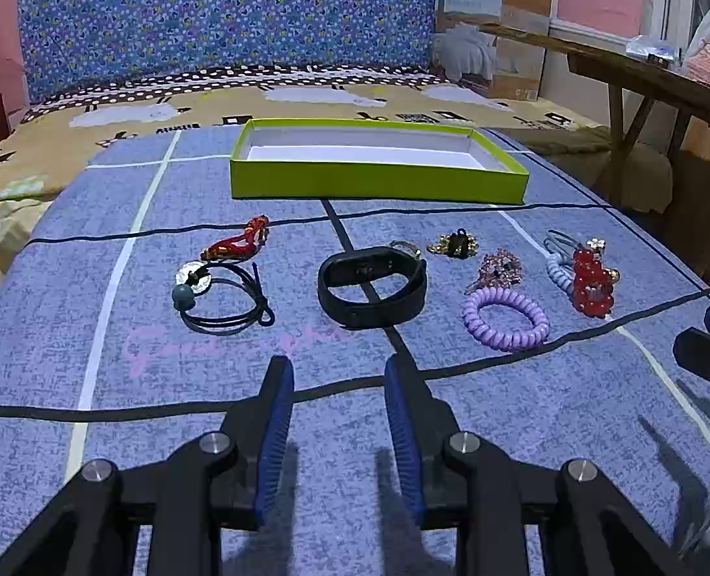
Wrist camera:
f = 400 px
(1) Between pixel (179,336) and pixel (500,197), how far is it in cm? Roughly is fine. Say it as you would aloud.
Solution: thirty-one centimetres
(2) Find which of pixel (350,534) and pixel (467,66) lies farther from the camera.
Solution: pixel (467,66)
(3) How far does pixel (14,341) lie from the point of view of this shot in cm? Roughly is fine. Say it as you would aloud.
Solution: sixteen centimetres
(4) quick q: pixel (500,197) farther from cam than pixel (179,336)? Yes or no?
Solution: yes
